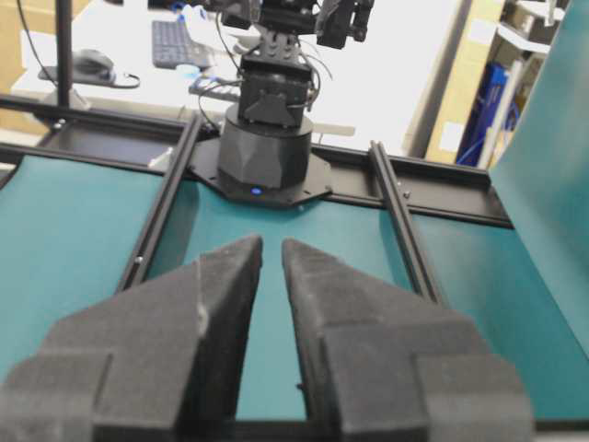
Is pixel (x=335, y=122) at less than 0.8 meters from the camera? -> Nope
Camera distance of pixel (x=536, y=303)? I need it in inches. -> 29
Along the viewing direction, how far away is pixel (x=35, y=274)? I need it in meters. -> 0.60
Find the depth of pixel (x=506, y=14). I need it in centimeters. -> 219
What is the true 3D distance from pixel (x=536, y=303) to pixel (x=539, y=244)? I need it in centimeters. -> 9
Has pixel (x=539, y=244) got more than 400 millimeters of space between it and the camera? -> Yep
